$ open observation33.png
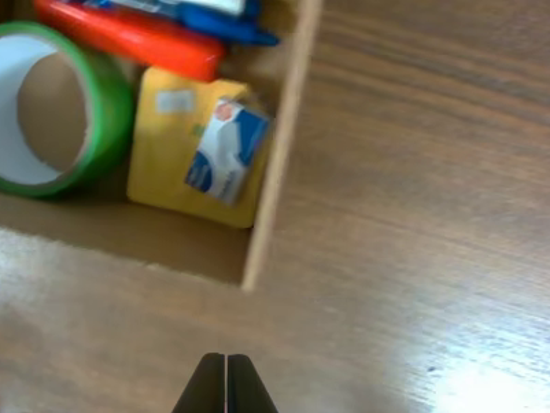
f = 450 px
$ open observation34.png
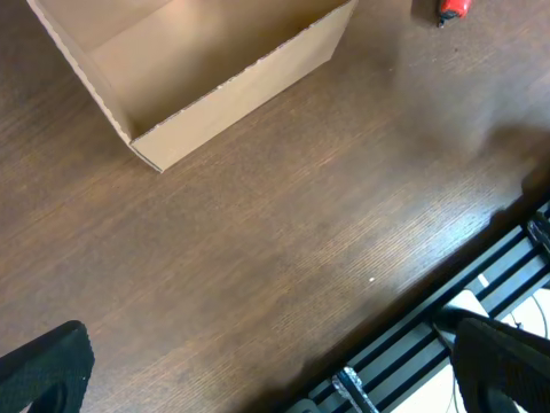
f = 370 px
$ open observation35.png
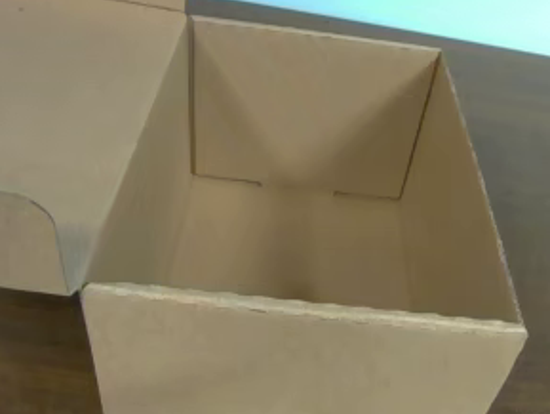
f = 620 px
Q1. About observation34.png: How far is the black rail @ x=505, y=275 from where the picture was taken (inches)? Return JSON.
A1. {"answer_in": 13.6}

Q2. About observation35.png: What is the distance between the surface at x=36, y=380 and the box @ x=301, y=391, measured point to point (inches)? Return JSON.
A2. {"answer_in": 4.9}

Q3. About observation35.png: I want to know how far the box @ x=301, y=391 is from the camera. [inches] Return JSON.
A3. {"answer_in": 8.0}

